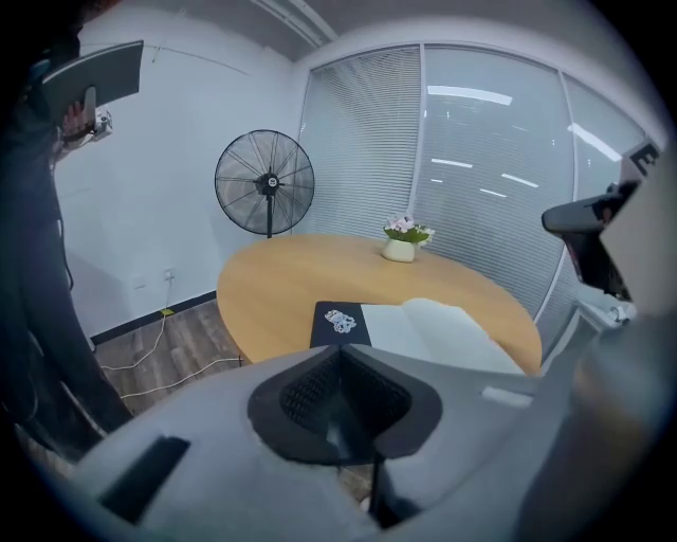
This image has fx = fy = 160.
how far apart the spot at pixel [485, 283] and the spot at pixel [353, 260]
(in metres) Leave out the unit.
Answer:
0.517
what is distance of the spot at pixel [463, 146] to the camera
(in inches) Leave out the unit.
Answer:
26.7
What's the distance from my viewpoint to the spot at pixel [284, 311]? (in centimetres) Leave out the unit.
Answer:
22.5
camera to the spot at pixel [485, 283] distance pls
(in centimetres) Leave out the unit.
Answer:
48.2
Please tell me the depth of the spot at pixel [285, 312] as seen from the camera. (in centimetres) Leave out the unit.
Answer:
22.4
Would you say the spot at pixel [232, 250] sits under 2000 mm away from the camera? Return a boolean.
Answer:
true
